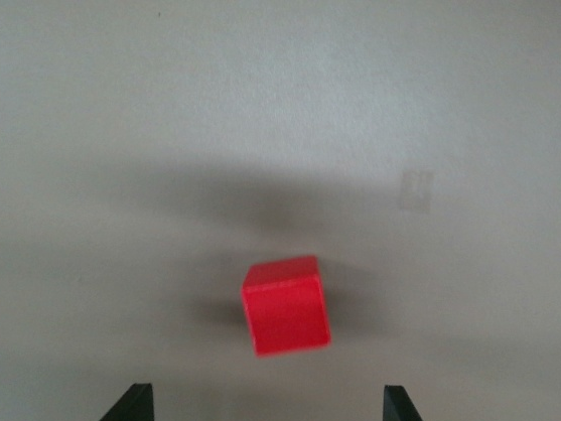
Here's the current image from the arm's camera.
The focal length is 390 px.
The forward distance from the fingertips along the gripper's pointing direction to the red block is 6.6 cm.
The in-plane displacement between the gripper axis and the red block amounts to 0.4 cm right and 2.7 cm up.
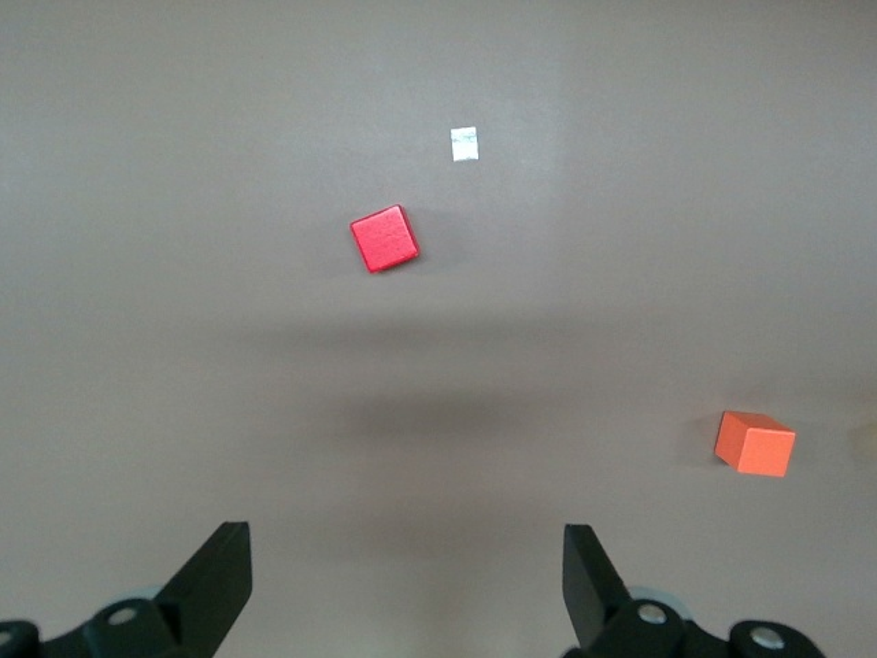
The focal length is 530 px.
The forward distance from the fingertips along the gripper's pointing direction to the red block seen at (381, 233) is 33.2 cm.
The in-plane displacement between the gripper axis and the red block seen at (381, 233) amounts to 4.6 cm left and 12.6 cm up.
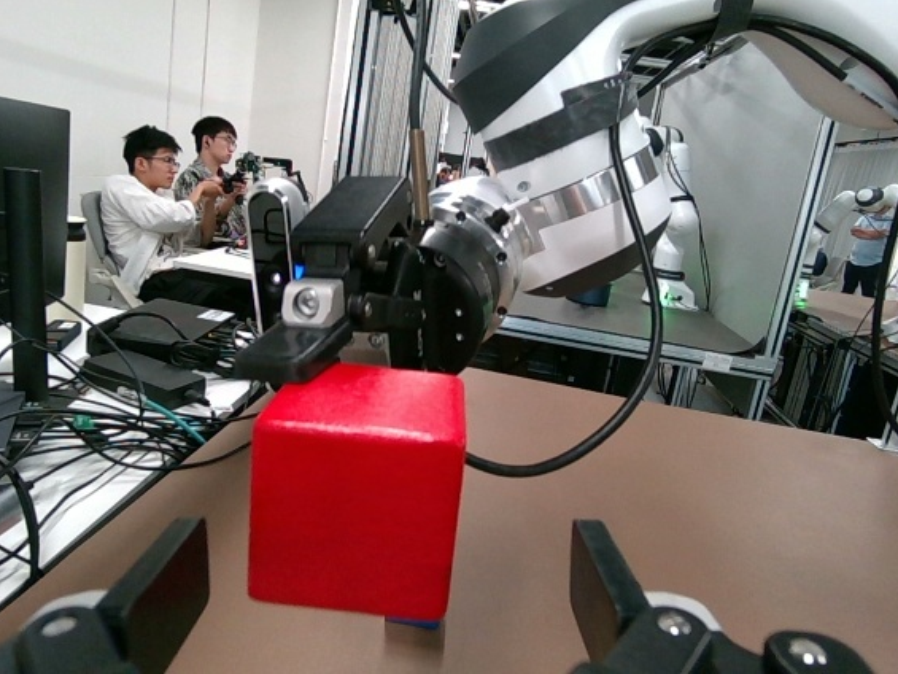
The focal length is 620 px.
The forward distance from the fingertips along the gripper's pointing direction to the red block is 4.1 cm.
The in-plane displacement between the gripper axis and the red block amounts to 1.4 cm left and 1.0 cm up.
